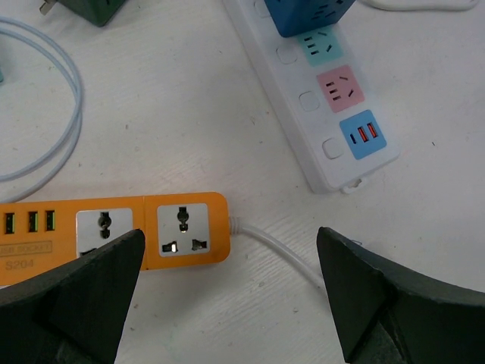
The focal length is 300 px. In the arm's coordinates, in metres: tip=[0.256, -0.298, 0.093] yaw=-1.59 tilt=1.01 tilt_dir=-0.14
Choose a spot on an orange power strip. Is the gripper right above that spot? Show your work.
Orange power strip: pixel (44, 235)
Spot straight below the gripper: (218, 232)
Error right in the image ≈ -0.106 m
Error up in the image ≈ -0.002 m
Image right, in the arm's axes = (cos(yaw), sin(yaw)) = (cos(-1.59), sin(-1.59)) = (-0.019, -1.000)
Image up, in the arm's axes = (-sin(yaw), cos(yaw)) = (1.000, -0.019)
Move = error right * image right + error up * image up = -0.106 * (-0.019, -1.000) + (-0.002) * (1.000, -0.019) = (0.000, 0.106) m
New position = tip + move = (0.256, -0.298) + (0.000, 0.106) = (0.256, -0.192) m
Length of the move = sqrt(0.000^2 + 0.106^2) = 0.106 m
Lined up (within 0.02 m)? 0.106 >= 0.02, so no
